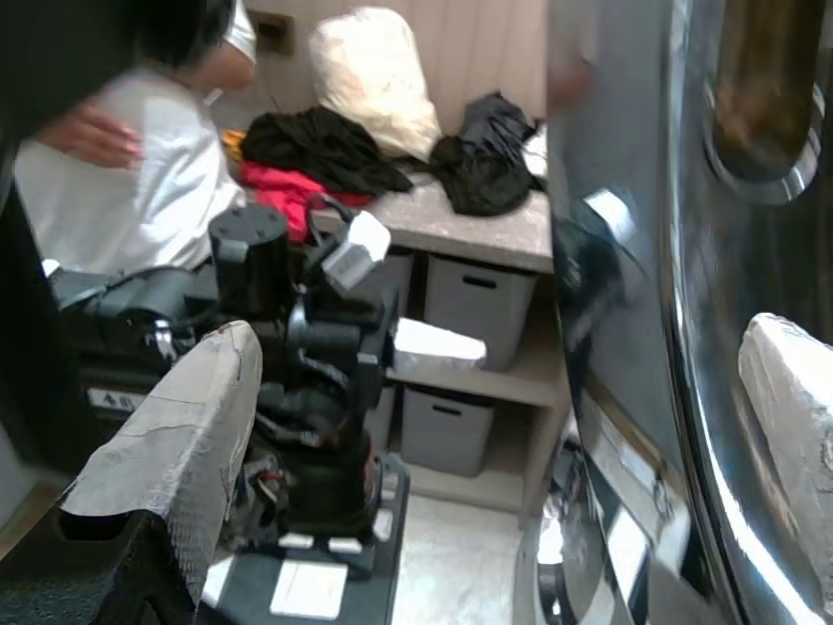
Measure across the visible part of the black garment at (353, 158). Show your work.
True size ≈ 33.1 cm
Edges: (253, 122), (409, 179)
Size in the image = √((409 − 253)² + (179 − 122)²) = 166 px
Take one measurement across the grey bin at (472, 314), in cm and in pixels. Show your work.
True size ≈ 22.8 cm
Edges: (425, 306), (524, 324)
Size in the image = √((524 − 425)² + (324 − 306)²) = 101 px
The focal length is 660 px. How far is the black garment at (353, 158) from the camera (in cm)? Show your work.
Depth = focal length × true size ÷ size in the image = 660 × 33.1 ÷ 166 = 131.6 cm
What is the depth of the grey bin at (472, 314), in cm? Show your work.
Depth = focal length × true size ÷ size in the image = 660 × 22.8 ÷ 101 = 149.0 cm
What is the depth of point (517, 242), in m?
1.31
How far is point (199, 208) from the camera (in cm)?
110.4
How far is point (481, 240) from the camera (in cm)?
130.2
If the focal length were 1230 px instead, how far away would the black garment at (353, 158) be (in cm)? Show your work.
Depth = focal length × true size ÷ size in the image = 1230 × 33.1 ÷ 166 = 245.3 cm
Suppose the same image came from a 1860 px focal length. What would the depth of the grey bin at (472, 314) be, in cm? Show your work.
Depth = focal length × true size ÷ size in the image = 1860 × 22.8 ÷ 101 = 419.9 cm
